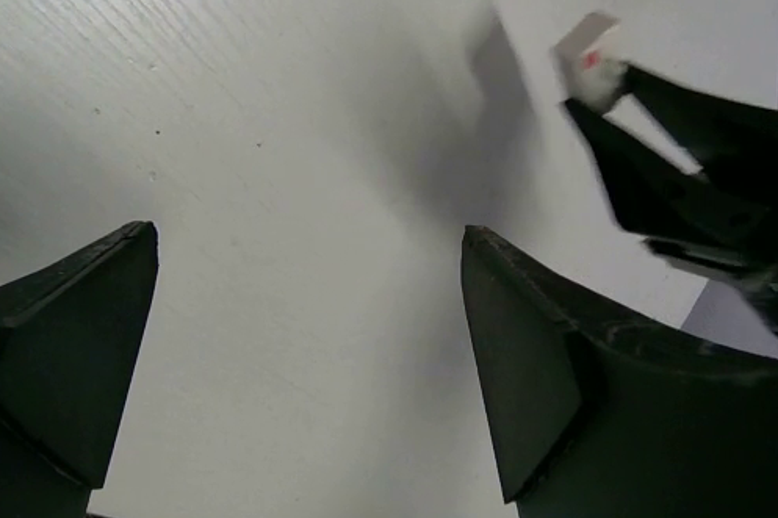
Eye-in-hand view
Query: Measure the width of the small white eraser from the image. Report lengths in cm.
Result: About 3.2 centimetres.
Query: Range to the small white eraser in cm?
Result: About 30.8 centimetres.
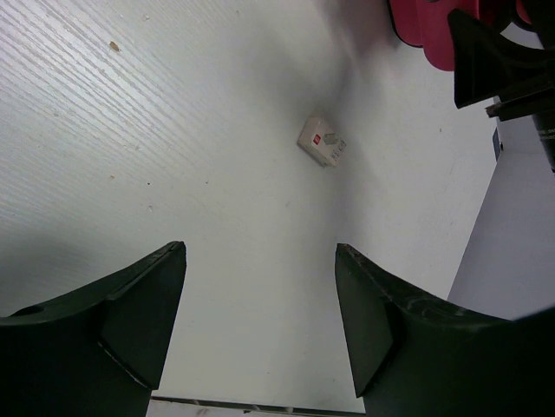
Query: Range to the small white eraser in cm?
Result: About 33.2 centimetres.
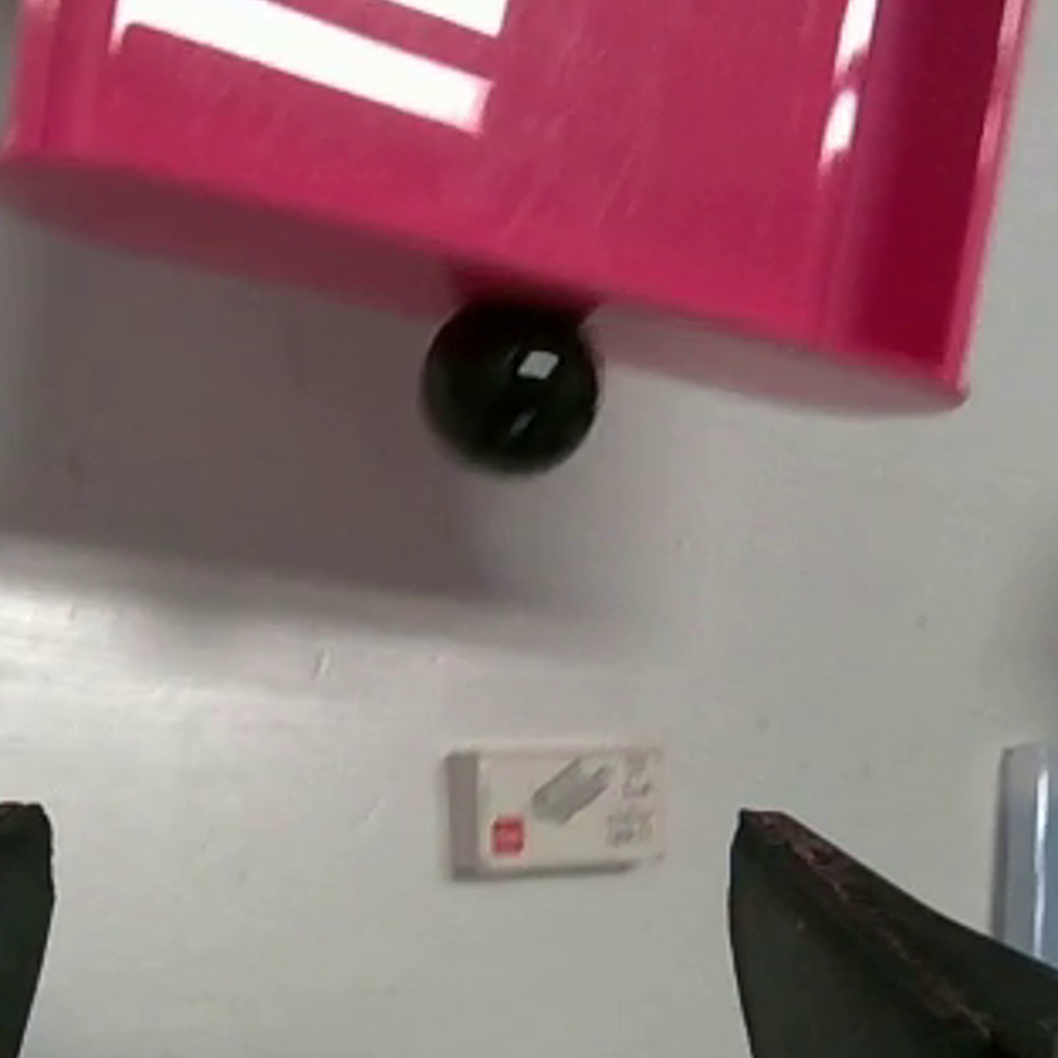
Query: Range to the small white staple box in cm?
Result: About 33.0 centimetres.
